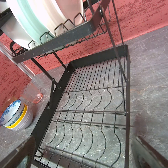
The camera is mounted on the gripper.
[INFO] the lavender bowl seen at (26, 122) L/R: left
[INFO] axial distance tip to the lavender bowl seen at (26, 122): 26 cm
